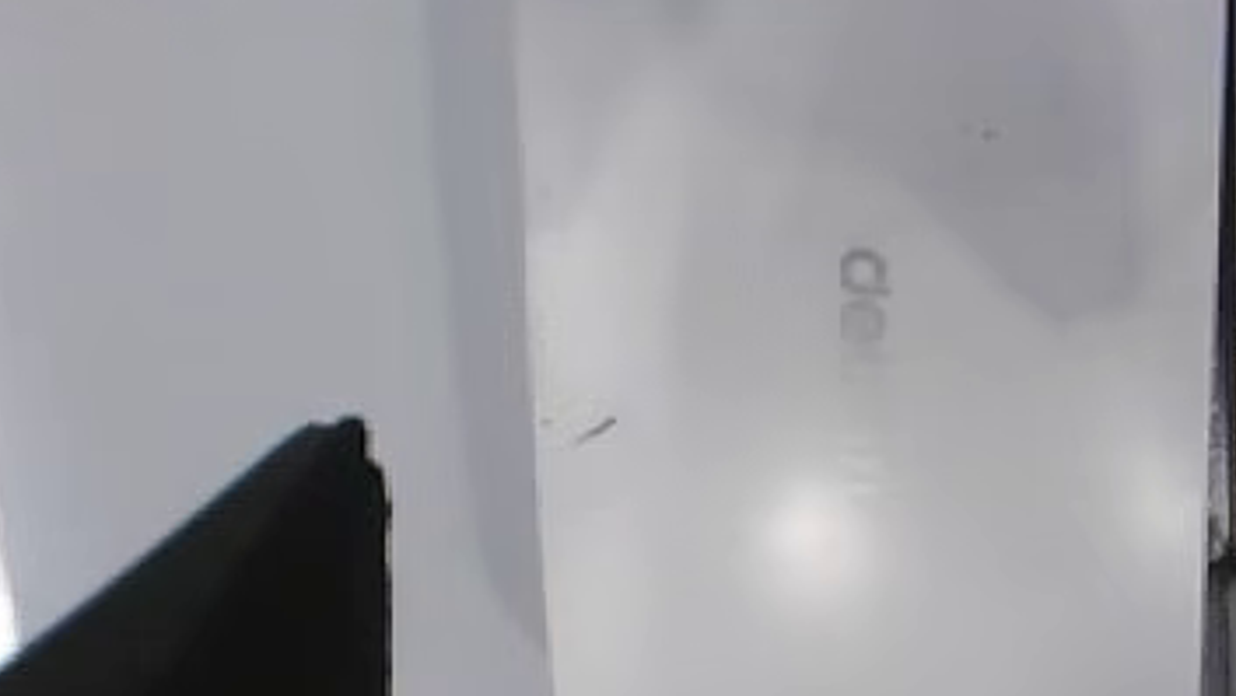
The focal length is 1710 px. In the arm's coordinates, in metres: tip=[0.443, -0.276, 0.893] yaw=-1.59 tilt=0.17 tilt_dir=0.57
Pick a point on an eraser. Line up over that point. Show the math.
Eraser: pixel (866, 267)
Where the gripper would land: (867, 299)
Gap right in the image ≈ 0.000 m
Gap up in the image ≈ 0.004 m
Image right, in the arm's axes = (cos(yaw), sin(yaw)) = (cos(-1.59), sin(-1.59)) = (-0.019, -1.000)
Image up, in the arm's axes = (-sin(yaw), cos(yaw)) = (1.000, -0.019)
Move = gap right · image right + gap up · image up = 0.000 · (-0.019, -1.000) + 0.004 · (1.000, -0.019) = (0.004, 0.000) m
New position = tip + move = (0.443, -0.276) + (0.004, 0.000) = (0.447, -0.276) m
Distance to move = √(0.004² + 0.000²) = 0.004 m
Lined up before moving (within 0.02 m)? 0.004 < 0.02, so yes
